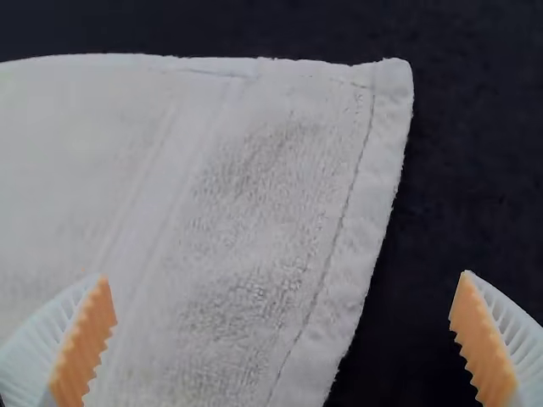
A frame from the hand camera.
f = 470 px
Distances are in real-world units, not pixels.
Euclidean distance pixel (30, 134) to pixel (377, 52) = 16.8 centimeters
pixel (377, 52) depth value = 17.0 centimeters
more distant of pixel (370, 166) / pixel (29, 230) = pixel (29, 230)
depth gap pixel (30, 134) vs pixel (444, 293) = 7.3 centimeters
